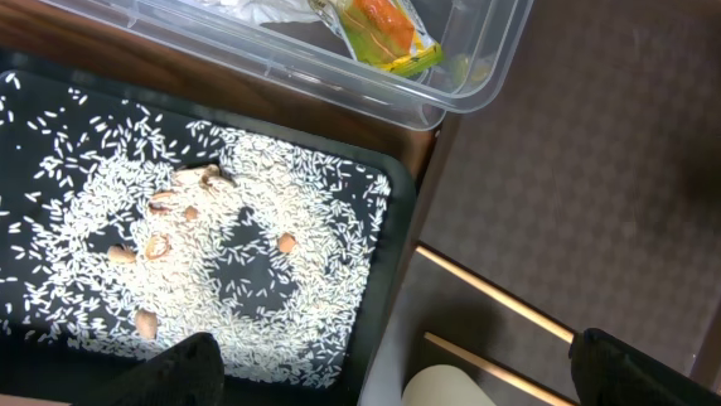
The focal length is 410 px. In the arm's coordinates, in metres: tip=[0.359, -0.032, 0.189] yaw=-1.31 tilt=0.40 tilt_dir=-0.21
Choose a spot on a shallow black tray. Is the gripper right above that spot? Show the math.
Shallow black tray: at (44, 372)
Where the gripper would land: (338, 226)
Gap right in the picture ≈ -0.185 m
Gap up in the picture ≈ -0.087 m
Picture right, in the arm's axes = (cos(yaw), sin(yaw)) = (cos(-1.31), sin(-1.31)) = (0.258, -0.966)
Picture up, in the arm's axes = (-sin(yaw), cos(yaw)) = (0.966, 0.258)
Move = gap right × picture right + gap up × picture up = -0.185 × (0.258, -0.966) + (-0.087) × (0.966, 0.258) = (-0.132, 0.156) m
Target = tip + move = (0.359, -0.032) + (-0.132, 0.156) = (0.227, 0.124) m
Distance to move = √((-0.132)² + 0.156²) = 0.204 m
Lined up (within 0.02 m)? 0.204 ≥ 0.02, so no
